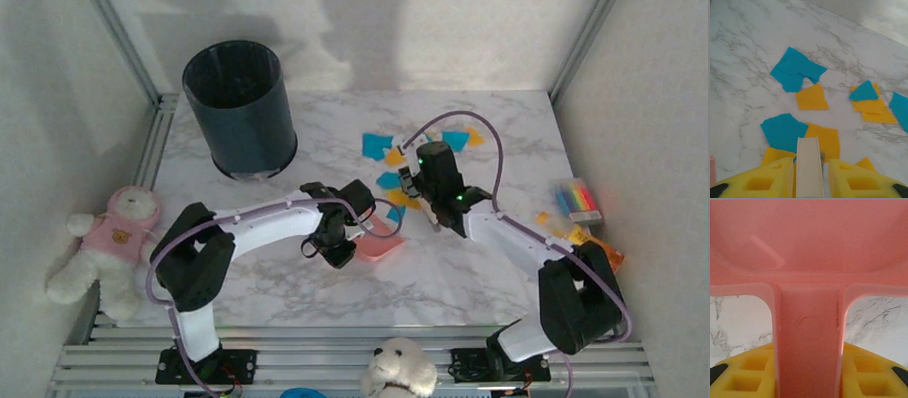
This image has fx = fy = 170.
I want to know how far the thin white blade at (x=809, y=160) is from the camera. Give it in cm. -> 9.4 cm
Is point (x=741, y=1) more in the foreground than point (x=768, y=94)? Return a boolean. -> false
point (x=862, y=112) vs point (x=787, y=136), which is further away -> point (x=862, y=112)
